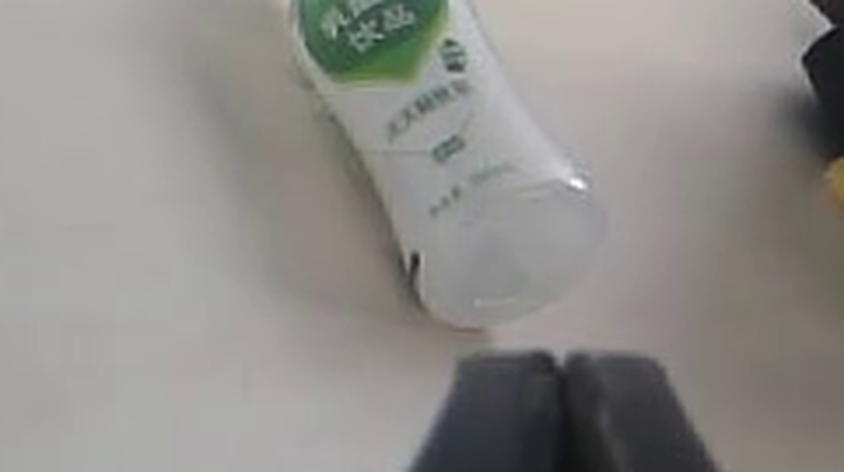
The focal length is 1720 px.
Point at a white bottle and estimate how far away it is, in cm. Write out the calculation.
Location: (499, 222)
Opposite edges: (356, 144), (496, 64)
Size in pixels = √((496 − 356)² + (144 − 64)²) = 161 px
True size ≈ 5.3 cm
Depth = focal length × true size ÷ size in pixels = 1720 × 5.3 ÷ 161 = 56.6 cm
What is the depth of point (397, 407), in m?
0.49
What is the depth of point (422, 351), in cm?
52.4
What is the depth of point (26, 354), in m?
0.42
